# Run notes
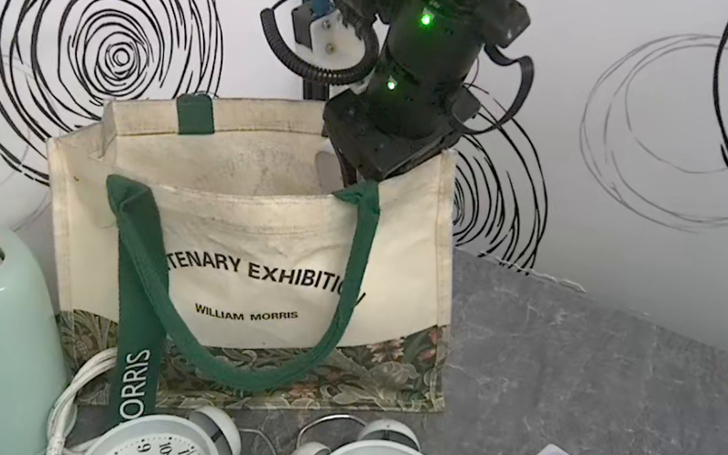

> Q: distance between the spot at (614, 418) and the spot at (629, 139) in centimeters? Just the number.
28.5
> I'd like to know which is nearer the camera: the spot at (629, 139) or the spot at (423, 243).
spot at (423, 243)
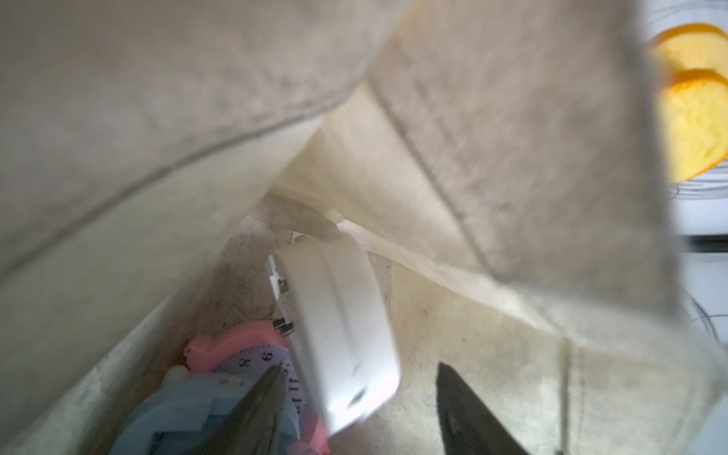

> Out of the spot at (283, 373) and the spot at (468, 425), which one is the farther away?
spot at (283, 373)
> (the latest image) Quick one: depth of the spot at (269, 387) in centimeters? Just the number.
7.9
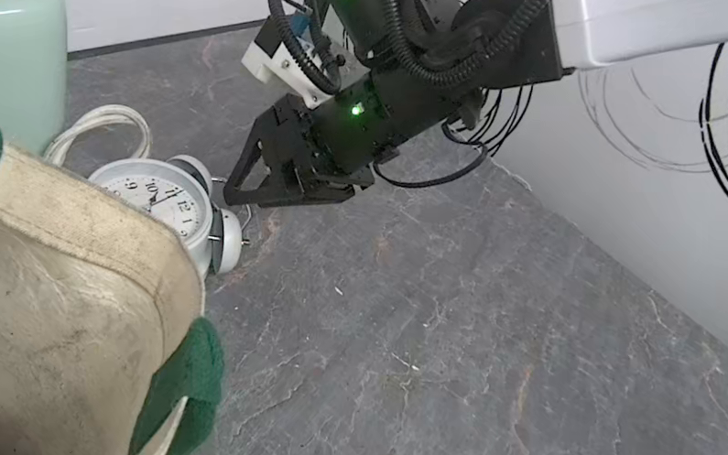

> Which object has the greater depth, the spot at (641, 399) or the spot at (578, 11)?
spot at (641, 399)
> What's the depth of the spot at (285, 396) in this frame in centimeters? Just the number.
45.6
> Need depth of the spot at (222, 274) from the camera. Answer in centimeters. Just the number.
50.9
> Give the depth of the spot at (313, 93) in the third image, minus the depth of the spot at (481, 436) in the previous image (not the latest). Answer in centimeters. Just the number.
40.7
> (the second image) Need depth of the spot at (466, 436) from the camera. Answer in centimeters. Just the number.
6.9
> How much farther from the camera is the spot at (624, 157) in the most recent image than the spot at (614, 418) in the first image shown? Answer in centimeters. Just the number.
19.4
